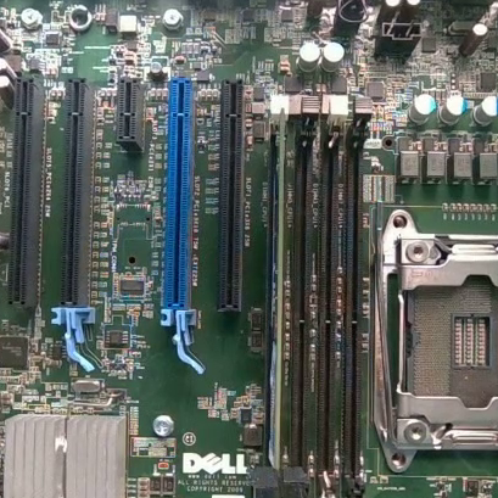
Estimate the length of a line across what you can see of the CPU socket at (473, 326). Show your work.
Physical size: about 8.4 cm
Endpoints: (473, 235), (473, 449)
Size in pixels = 449 - 235 = 214 px
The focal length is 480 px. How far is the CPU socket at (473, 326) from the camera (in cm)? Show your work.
Distance = focal length * physical size / size in pixels = 480 * 8.4 / 214 = 18.8 cm
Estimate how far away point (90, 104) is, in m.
0.191
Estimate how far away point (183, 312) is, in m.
0.180
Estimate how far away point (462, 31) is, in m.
0.193
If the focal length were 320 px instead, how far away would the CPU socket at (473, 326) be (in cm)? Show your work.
Distance = focal length * physical size / size in pixels = 320 * 8.4 / 214 = 12.6 cm
